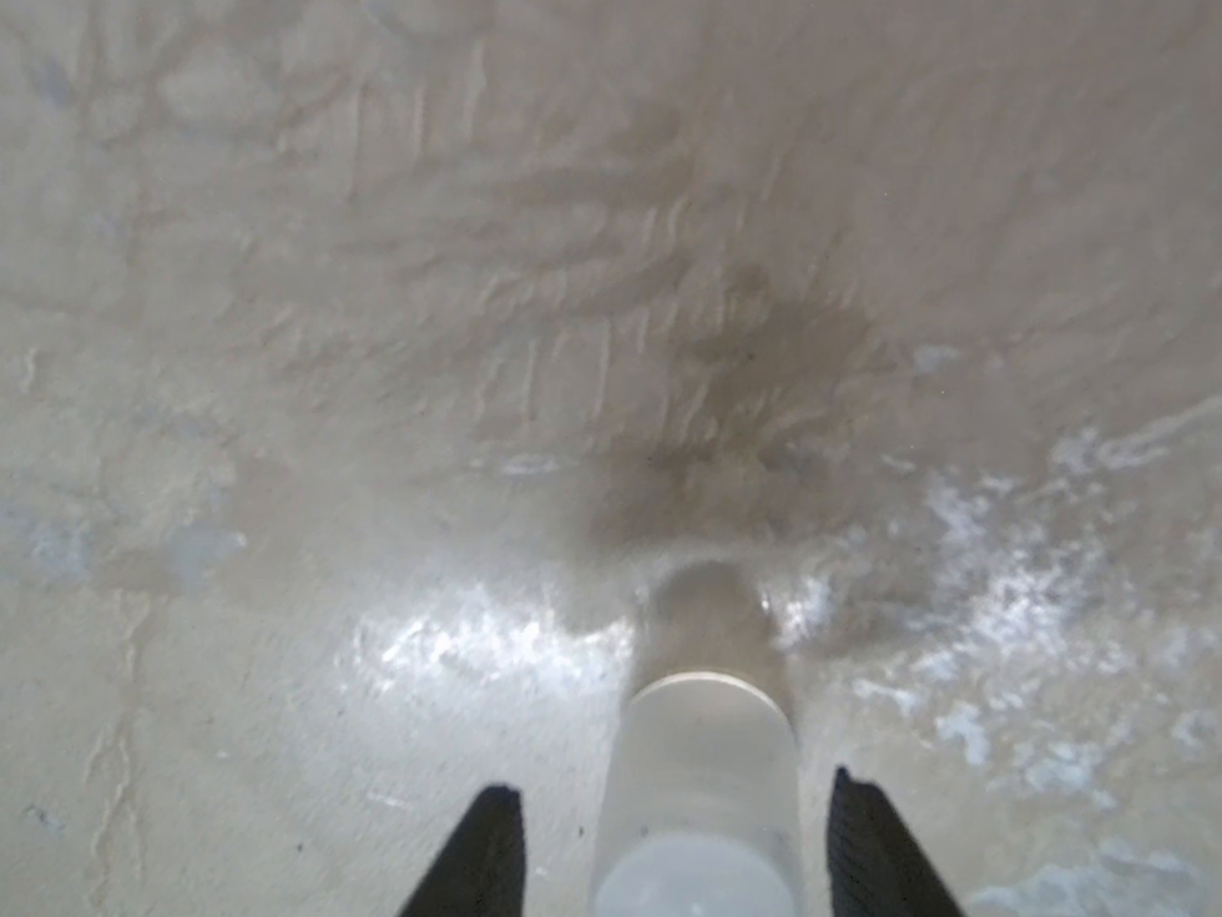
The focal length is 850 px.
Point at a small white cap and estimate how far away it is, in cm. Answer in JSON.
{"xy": [697, 908], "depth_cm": 9.3}
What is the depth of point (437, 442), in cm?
10.6
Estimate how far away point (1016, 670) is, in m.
0.111
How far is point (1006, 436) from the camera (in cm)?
10.1
